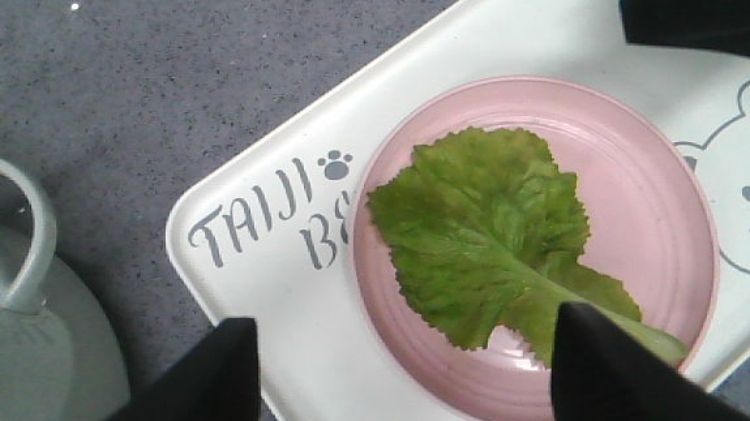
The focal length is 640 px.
Suppose a sheet of paper hides the photo's left half. Would most of the round pink plate located at (654, 237) be hidden?

no

If I widen the canvas only on the side opposite where the lettuce leaf lies relative to the gripper, do I extend the left or right edge?

left

